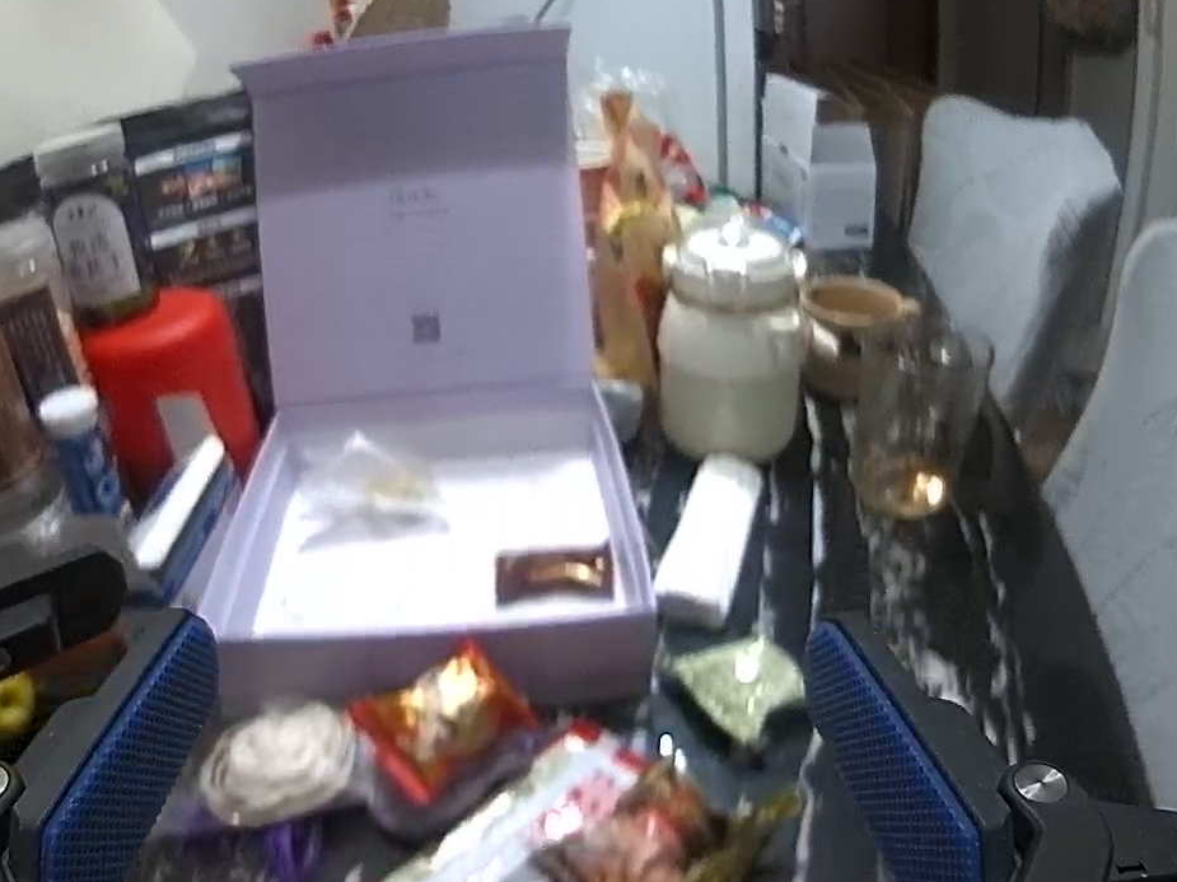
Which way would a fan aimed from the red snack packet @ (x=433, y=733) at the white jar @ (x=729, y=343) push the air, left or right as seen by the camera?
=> right
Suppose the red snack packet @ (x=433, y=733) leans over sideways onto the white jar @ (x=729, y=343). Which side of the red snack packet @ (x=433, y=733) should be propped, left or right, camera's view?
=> right
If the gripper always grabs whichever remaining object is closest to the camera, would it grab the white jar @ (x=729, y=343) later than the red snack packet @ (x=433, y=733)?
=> yes
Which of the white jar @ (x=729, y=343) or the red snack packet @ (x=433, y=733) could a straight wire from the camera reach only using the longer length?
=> the white jar
